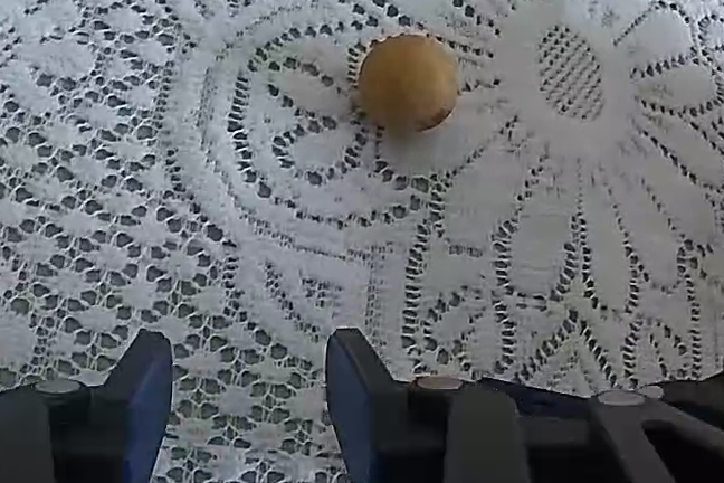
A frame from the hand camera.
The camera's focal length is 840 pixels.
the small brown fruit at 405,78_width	0.027 metres
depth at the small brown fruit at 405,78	0.217 metres
